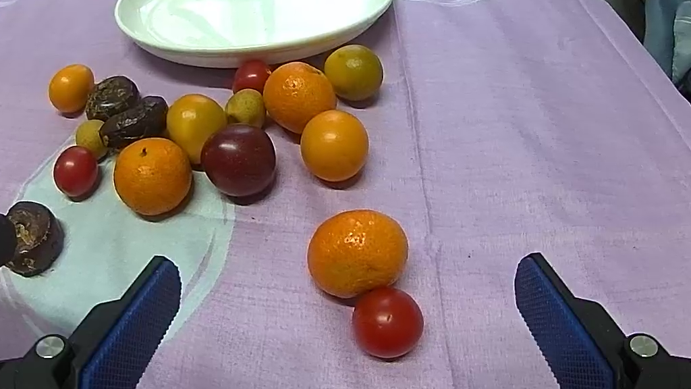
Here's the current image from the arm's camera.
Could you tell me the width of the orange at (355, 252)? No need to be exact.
about 4 centimeters
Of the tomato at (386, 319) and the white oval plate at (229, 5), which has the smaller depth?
the tomato
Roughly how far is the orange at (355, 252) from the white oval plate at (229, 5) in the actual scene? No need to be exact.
about 31 centimeters
